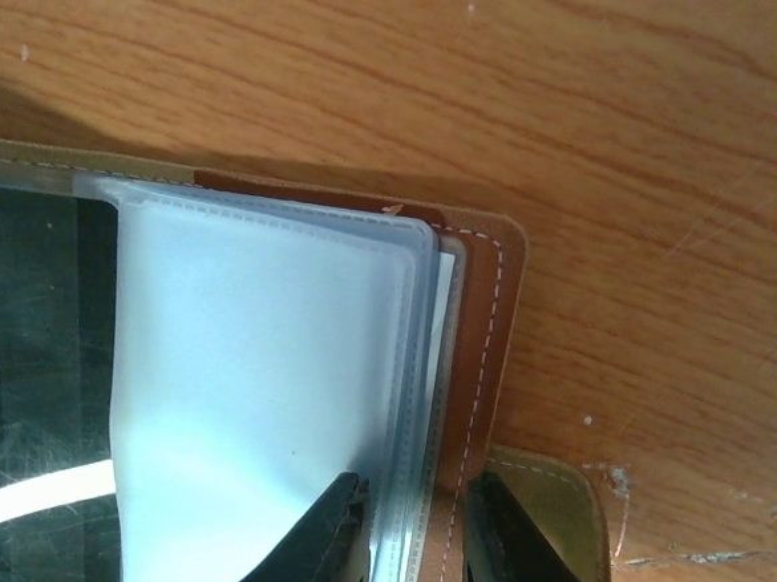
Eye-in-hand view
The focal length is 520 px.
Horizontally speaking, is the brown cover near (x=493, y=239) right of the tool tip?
yes
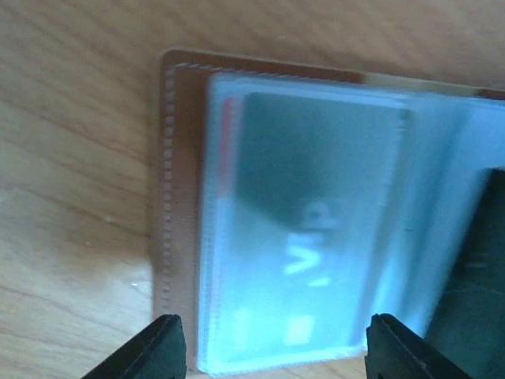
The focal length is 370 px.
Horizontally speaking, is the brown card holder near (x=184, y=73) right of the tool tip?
no
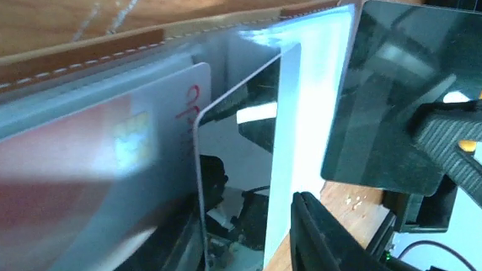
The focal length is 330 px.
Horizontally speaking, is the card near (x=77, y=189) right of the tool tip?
no
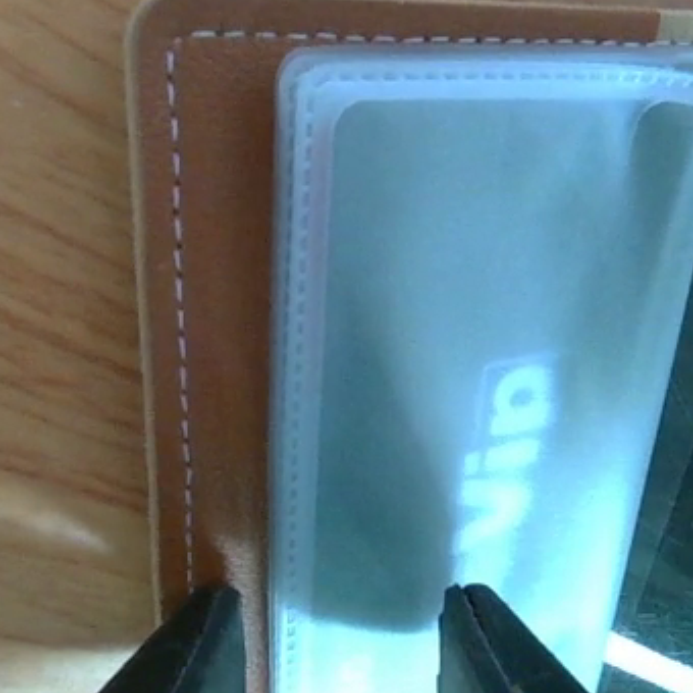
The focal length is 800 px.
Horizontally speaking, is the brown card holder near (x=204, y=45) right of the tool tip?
no
